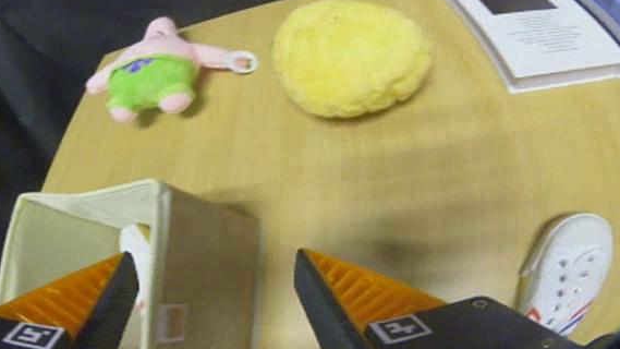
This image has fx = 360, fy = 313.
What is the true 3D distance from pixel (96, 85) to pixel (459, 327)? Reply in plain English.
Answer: That's roughly 21.3 inches.
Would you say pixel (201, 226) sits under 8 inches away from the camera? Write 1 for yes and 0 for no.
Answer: 0
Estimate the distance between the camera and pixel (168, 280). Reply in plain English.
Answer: Somewhere near 8.3 inches.
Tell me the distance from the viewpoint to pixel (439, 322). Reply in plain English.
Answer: 3.9 inches from the camera.
